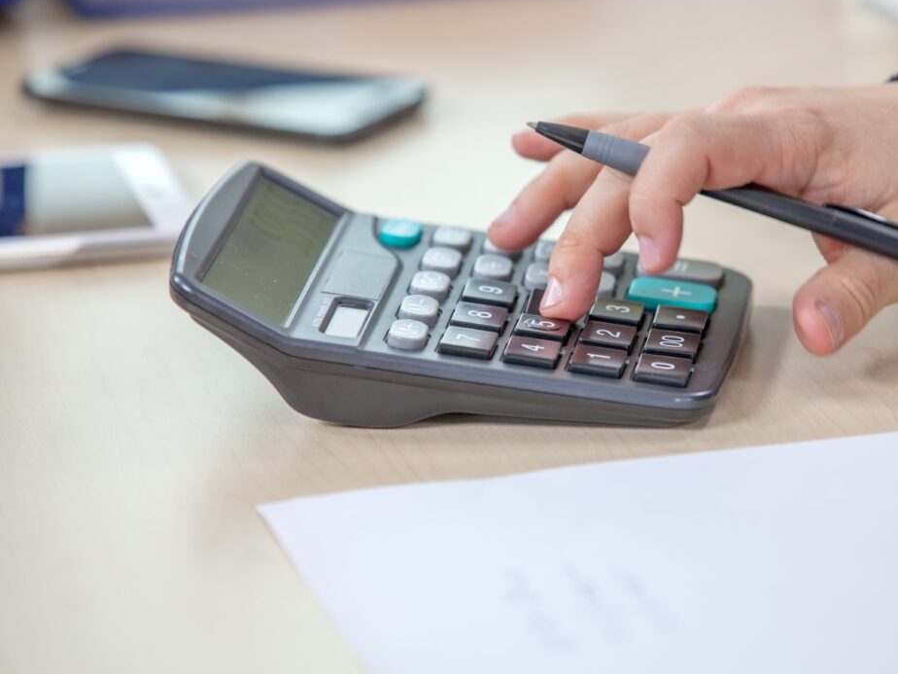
Prompt: Which one is more distant from the lens: the blurred smartphone at (x=231, y=94) or the calculator at (x=445, y=317)?
Response: The blurred smartphone

Prompt: What's the physical length of the blurred smartphone at (x=231, y=94)?
Response: Roughly 15.6 cm

Prompt: The calculator at (x=445, y=317) — real length?
Response: Roughly 16.4 cm

Prompt: What's the length of the vector from the black ballpoint pen at (x=765, y=199) to the blurred smartphone at (x=231, y=94)?
Response: Roughly 29.7 cm

